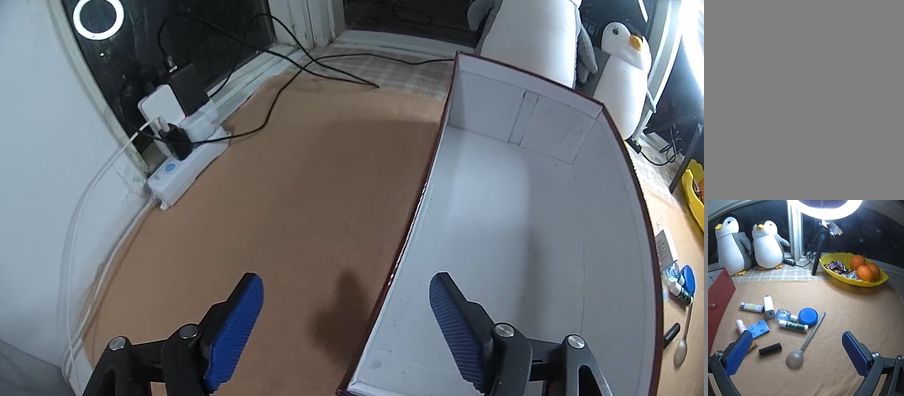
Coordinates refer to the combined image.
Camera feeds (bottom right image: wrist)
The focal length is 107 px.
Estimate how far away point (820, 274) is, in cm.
39.9
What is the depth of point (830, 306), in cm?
29.5
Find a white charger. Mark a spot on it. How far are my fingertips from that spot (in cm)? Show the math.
Where the fingertips would meet: pixel (797, 329), depth ≈ 12.9 cm
White charger: pixel (768, 307), depth ≈ 26.0 cm
Forward = object depth - fingertip depth = 26.0 - 12.9 = 13.1 cm
Right of the fingertips ≈ -7.1 cm
Down from the fingertips ≈ -2.0 cm
Distance = sqrt(forward^2 + right^2 + down^2) = sqrt(13.1^2 + (-7.1)^2 + (-2.0)^2) = 15.0 cm
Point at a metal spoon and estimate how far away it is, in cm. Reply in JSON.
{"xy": [805, 344], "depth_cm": 22.5}
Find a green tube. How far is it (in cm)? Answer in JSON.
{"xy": [793, 326], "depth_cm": 24.3}
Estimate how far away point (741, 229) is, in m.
0.34
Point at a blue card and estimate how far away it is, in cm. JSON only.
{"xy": [759, 328], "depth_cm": 24.9}
